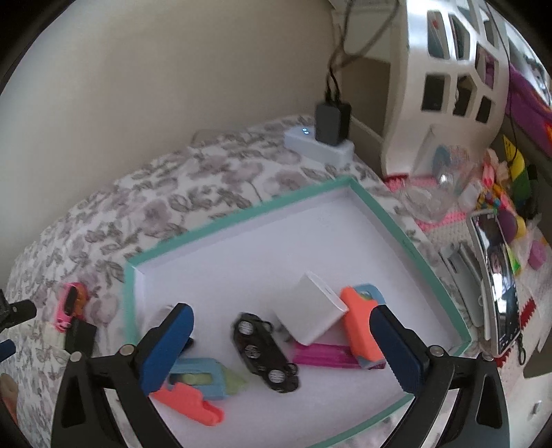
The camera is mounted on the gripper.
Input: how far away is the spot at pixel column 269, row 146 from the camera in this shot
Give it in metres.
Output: Roughly 0.353 metres from the viewpoint.
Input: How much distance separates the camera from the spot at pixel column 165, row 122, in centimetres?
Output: 36.8 centimetres, roughly.
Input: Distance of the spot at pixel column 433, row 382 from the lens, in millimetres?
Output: I'd estimate 44 millimetres.
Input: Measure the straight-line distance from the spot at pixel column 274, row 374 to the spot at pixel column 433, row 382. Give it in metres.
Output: Looks like 0.107 metres.
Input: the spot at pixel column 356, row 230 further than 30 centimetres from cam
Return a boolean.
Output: False
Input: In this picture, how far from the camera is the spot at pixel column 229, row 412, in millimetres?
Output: 133 millimetres from the camera.
